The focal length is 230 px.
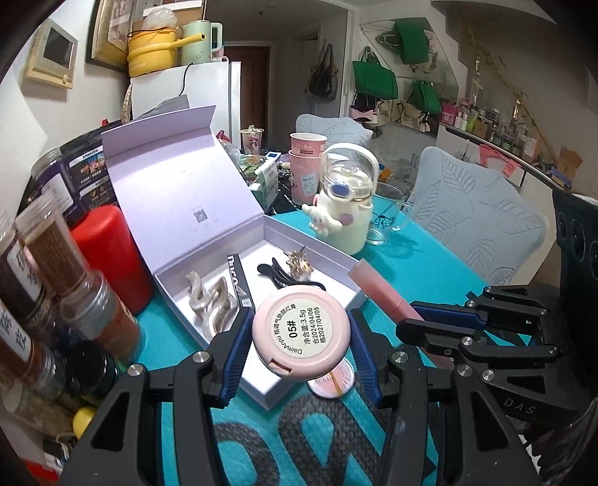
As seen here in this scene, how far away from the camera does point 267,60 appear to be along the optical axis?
2788mm

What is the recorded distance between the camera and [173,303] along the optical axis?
0.24 metres

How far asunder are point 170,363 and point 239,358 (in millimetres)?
223

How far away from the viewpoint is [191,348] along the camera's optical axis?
0.26 m

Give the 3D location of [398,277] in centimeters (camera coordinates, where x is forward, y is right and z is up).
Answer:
(38.1, 18.0, -4.3)

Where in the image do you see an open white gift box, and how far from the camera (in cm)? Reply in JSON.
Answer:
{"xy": [286, 244], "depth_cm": 40.5}

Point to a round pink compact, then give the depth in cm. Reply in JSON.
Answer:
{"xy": [302, 334], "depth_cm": 10.2}

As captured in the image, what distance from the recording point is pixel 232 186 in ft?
1.26

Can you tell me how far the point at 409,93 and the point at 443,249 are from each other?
2.34m

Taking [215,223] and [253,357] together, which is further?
[215,223]

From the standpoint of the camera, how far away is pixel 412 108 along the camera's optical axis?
1.89 meters

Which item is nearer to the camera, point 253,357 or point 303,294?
point 303,294

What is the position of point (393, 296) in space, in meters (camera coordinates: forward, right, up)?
(0.138, 0.062, -0.028)

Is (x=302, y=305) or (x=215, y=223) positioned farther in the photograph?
(x=215, y=223)

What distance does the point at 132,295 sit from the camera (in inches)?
10.43

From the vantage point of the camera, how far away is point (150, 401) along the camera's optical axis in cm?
5.7

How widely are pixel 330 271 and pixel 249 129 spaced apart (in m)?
0.71

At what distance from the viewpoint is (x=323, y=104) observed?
2.06m

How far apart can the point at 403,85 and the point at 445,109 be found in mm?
807
